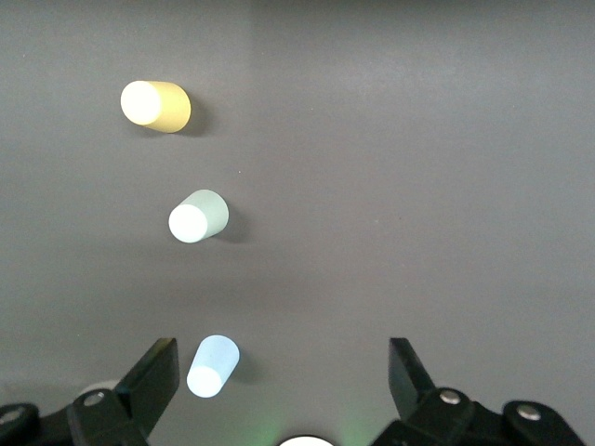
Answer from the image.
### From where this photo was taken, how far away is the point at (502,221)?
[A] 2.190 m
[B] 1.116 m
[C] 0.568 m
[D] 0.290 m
C

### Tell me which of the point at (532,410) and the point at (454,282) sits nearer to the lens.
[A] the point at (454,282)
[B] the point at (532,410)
B

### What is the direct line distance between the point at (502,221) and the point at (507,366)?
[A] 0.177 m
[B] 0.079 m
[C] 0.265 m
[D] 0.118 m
C

